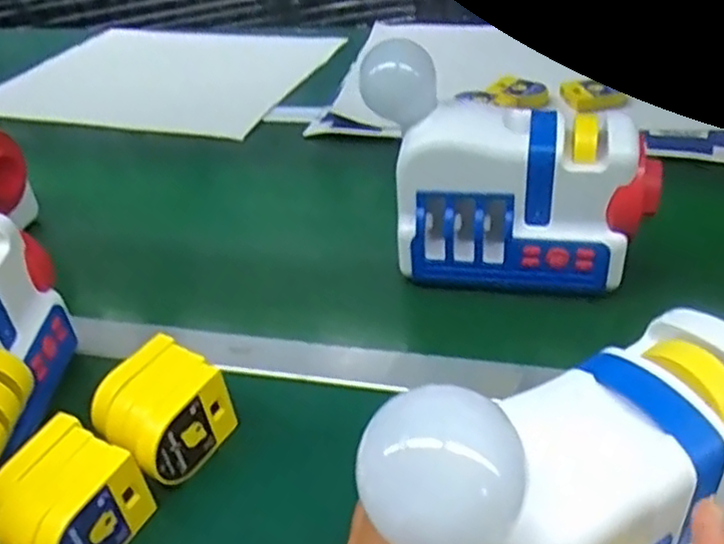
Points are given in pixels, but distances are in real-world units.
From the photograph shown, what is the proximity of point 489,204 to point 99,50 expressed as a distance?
2.924 feet

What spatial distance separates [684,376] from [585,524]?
102 mm

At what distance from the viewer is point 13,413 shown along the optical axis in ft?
1.52

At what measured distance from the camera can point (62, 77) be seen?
1157 mm

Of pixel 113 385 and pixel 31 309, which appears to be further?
pixel 31 309

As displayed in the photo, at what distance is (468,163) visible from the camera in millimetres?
542

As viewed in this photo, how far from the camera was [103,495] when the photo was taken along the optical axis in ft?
1.35

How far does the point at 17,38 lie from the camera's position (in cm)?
137.7

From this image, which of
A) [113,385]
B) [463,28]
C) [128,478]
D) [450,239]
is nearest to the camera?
[128,478]

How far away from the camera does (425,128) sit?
0.55 meters

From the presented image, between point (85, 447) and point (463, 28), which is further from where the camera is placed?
point (463, 28)

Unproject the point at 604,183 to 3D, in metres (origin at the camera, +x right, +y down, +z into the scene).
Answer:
(0.181, -0.066, 0.526)

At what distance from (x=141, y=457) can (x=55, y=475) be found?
0.05m

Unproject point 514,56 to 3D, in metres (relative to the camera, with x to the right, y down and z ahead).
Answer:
(0.283, -0.398, 1.301)

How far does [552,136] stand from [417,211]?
0.12m

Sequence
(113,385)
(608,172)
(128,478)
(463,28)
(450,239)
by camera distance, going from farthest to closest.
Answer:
(463,28) → (450,239) → (608,172) → (113,385) → (128,478)

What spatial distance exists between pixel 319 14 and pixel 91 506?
1.12m

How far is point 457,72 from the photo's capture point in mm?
1295

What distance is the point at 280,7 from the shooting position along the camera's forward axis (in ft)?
4.41

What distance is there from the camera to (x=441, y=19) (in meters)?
1.31

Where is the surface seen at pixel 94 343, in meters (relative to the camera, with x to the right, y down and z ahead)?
(-0.230, 0.062, 0.605)

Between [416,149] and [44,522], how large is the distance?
358 mm
